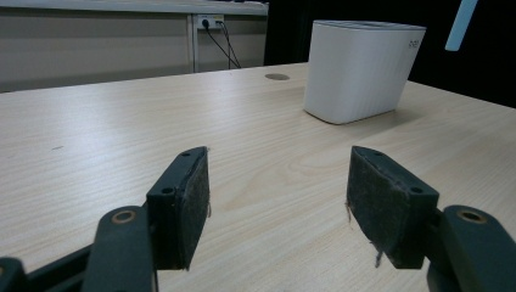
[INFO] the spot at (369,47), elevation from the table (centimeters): 9.2
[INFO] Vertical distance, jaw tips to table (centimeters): 7.0
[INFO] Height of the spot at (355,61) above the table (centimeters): 7.8
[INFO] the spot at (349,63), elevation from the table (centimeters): 7.5
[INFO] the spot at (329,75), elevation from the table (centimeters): 5.8
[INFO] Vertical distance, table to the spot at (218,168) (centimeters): 0.0
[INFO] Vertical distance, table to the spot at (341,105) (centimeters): 2.6
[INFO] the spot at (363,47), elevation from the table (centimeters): 9.3
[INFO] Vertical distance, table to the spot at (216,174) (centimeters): 0.0
